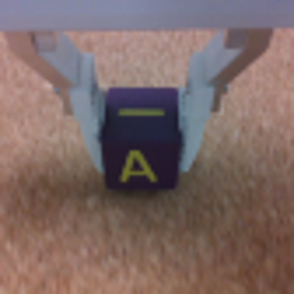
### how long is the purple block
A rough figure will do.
0.05 m

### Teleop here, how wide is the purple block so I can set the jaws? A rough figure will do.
0.03 m

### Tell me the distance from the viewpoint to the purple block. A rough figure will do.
0.16 m

